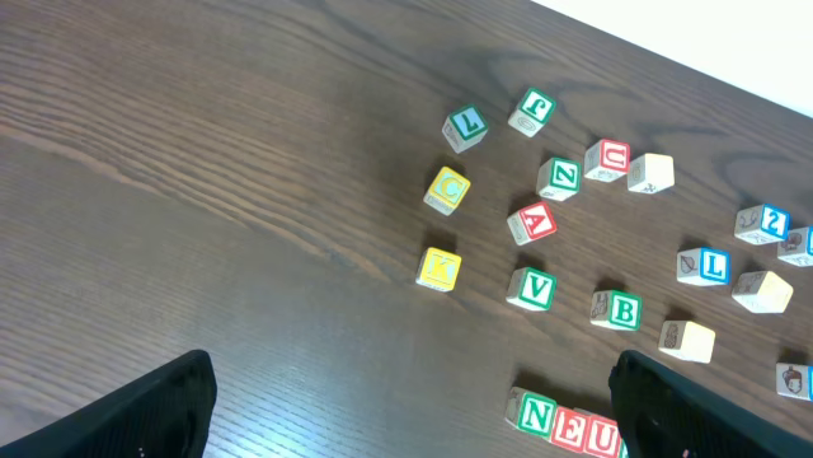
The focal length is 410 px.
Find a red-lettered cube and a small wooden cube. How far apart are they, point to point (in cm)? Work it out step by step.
Red-lettered cube: pixel (531, 223), depth ≈ 37.2 cm
Small wooden cube: pixel (687, 339), depth ≈ 36.8 cm
Gap across the image ≈ 17.5 cm
Depth gap = 37.2 - 36.8 = 0.4 cm
Straight-line distance = √(gap across the image² + depth gap²) = √(17.5² + 0.4²) = 17.5 cm
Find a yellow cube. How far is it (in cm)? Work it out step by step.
Position in the image: (438, 269)
Opposite edges: (432, 288), (445, 252)
Apparent size = √((445 - 432)² + (288 - 252)²) = 38 px
Actual size ≈ 3.3 cm
Distance from the camera = focal length × actual size / apparent size = 410 × 3.3 / 38 = 35.6 cm
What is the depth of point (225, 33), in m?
0.406
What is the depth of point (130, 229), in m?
0.356
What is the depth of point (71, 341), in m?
0.332
